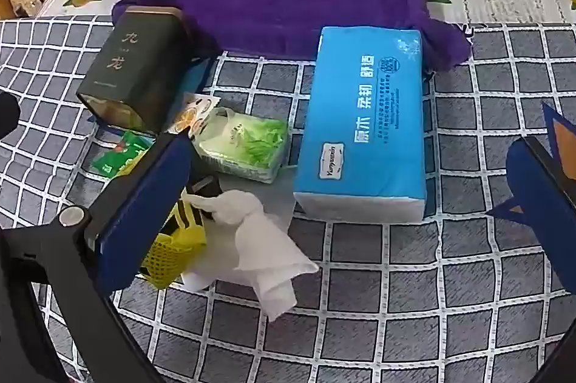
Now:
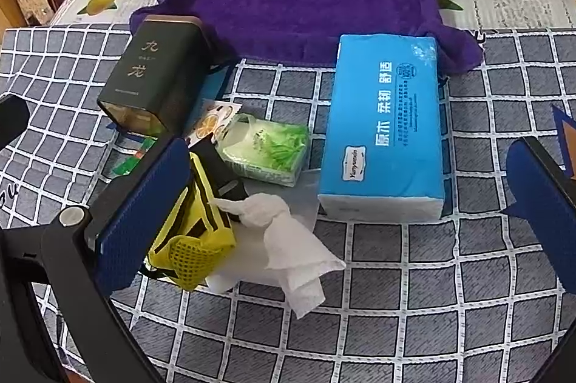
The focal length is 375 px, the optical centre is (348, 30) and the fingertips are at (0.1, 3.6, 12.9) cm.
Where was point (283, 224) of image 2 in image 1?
[255, 223]
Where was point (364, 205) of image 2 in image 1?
[343, 204]
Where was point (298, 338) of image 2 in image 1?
[275, 340]
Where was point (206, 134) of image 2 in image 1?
[184, 128]
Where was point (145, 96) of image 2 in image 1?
[123, 89]
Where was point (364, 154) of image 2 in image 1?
[342, 151]
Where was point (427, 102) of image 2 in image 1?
[410, 97]
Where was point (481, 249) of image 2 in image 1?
[465, 252]
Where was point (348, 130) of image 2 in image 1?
[326, 126]
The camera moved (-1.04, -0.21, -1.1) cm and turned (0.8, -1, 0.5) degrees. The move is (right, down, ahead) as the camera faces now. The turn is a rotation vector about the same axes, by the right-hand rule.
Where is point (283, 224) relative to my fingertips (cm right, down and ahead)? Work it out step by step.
Match in image 1: (255, 223)
Lens distortion: too large to triangulate
Estimated depth ≈ 20.3 cm
Right of the camera ≈ -3.9 cm
Down from the camera ≈ 11.8 cm
From the fingertips = (right, down, depth) − fingertips = (-3.9, 11.8, 20.3) − (0.1, 3.6, 12.9) = (-4.0, 8.2, 7.4) cm
Would closing now pinch that exact spot? no
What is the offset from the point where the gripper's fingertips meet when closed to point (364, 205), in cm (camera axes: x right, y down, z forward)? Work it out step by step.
Match in image 1: (343, 204)
Lens distortion: too large to triangulate
Estimated depth ≈ 24.3 cm
Right of the camera ≈ 1.2 cm
Down from the camera ≈ 12.3 cm
From the fingertips = (right, down, depth) − fingertips = (1.2, 12.3, 24.3) − (0.1, 3.6, 12.9) = (1.1, 8.7, 11.4) cm
Would closing now pinch that exact spot? no
